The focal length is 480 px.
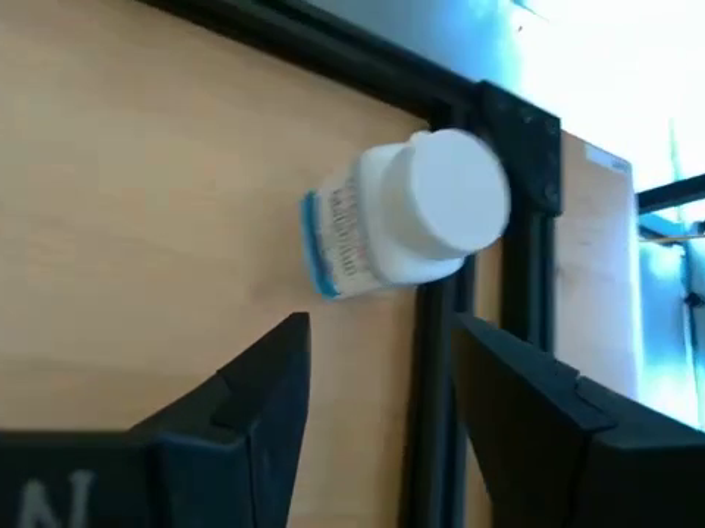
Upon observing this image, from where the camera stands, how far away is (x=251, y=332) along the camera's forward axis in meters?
0.194

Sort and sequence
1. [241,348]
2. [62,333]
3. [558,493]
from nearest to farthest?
[558,493] → [62,333] → [241,348]

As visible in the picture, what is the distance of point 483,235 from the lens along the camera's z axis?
15.0 cm

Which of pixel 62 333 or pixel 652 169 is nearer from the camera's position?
pixel 62 333

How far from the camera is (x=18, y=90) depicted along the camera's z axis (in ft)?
0.547

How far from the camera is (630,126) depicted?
1.948 meters

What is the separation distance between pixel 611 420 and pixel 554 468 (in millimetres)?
11

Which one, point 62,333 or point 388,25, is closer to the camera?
point 62,333

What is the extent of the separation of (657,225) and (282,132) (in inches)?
82.91

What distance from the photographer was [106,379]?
0.540 feet

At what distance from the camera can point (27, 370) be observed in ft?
0.504

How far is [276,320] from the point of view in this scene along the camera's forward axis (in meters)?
0.200

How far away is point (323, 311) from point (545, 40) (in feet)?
6.263

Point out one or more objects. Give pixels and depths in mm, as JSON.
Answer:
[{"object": "white bottle", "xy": [410, 210], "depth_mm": 144}]

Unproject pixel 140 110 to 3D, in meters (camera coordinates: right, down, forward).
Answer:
(-0.085, -0.061, 0.187)

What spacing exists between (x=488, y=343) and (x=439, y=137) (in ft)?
0.263

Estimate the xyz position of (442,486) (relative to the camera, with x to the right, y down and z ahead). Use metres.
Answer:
(0.039, 0.097, 0.209)

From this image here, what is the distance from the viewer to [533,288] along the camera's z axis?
0.251m
